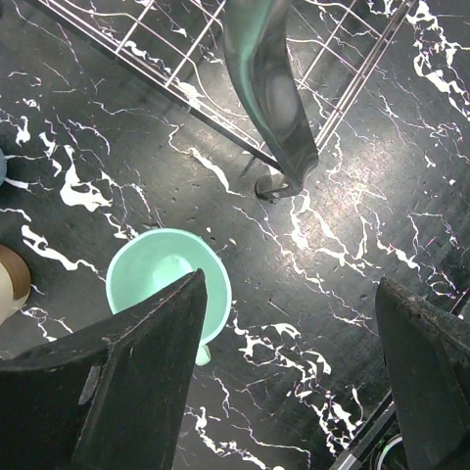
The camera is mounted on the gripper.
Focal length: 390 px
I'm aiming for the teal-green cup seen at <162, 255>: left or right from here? Should be left.
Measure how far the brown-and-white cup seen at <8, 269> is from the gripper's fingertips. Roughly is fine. About 24 cm.
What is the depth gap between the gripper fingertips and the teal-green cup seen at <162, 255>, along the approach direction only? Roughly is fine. Close to 12 cm.
